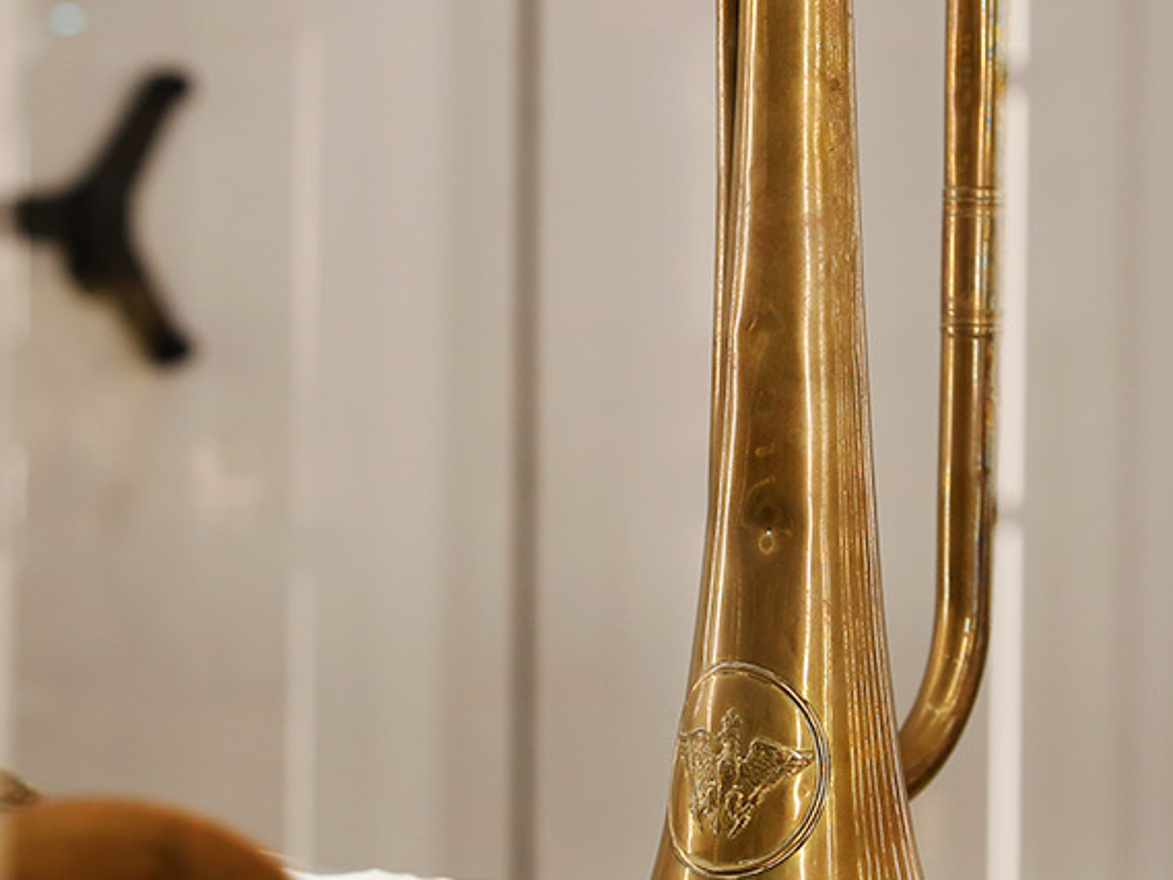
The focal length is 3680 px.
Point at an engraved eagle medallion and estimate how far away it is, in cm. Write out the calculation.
Location: (747, 771)
Endpoints: (730, 878), (757, 666)
Apparent size = √((757 − 730)² + (878 − 666)²) = 214 px
Actual size ≈ 4.7 cm
Distance = focal length × actual size ÷ apparent size = 3680 × 4.7 ÷ 214 = 80.8 cm
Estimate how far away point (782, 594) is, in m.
0.81
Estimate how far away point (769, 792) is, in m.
0.81
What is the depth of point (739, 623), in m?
0.81
